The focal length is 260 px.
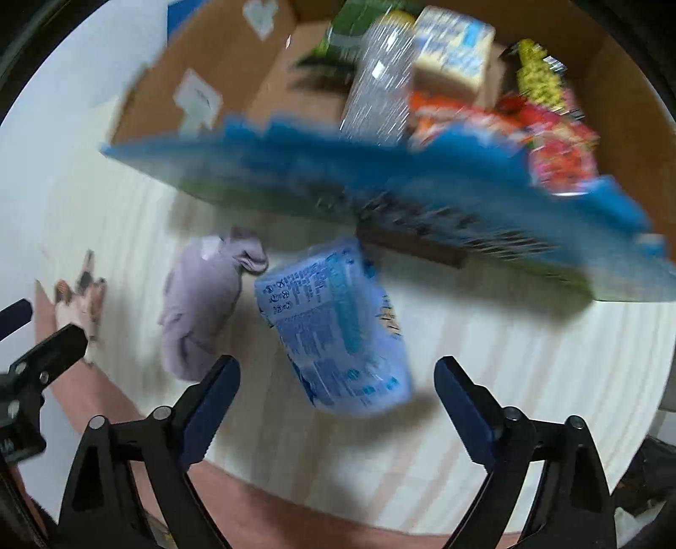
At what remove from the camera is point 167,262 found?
18.4cm

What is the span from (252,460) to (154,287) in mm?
168

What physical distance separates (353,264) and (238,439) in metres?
0.168

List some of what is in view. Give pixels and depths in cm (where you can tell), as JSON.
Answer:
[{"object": "cardboard box", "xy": [625, 113]}, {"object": "blue soft pack", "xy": [338, 330], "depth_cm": 12.1}, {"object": "silver scrubber", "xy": [375, 93], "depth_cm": 11.6}, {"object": "lilac cloth", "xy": [198, 308], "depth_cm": 15.9}]

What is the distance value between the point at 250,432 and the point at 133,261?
189 millimetres

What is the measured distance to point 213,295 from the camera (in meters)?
0.164

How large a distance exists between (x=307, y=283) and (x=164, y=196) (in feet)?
0.572

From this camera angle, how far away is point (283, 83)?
0.172 m

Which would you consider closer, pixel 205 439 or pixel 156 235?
pixel 205 439

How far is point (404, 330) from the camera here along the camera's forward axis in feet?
0.506

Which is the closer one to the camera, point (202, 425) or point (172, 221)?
point (202, 425)

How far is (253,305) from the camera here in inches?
6.75

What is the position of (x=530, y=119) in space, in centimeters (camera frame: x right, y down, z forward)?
(12.8, -10.9, 11.0)

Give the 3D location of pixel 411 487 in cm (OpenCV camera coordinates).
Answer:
(5.6, 15.7, 14.9)

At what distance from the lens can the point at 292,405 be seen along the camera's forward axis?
0.543 ft

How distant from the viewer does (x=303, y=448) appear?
163 millimetres

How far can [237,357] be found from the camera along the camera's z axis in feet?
0.568

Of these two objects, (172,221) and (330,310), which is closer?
(330,310)
